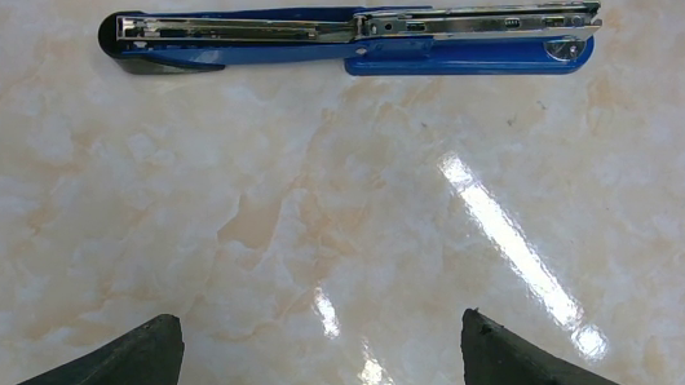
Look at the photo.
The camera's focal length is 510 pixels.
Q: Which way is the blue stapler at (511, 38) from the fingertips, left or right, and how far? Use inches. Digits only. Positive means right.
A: 4.3
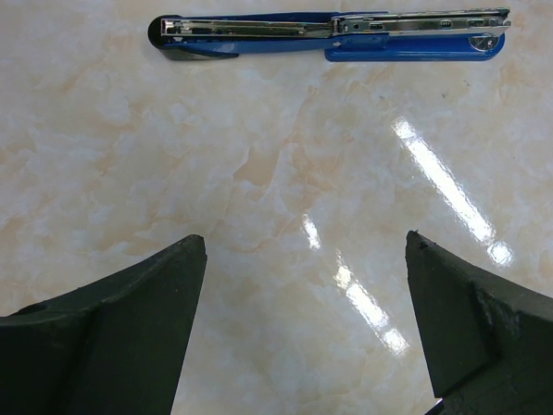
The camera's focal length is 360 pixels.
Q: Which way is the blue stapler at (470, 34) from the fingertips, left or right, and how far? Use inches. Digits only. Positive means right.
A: 5.3
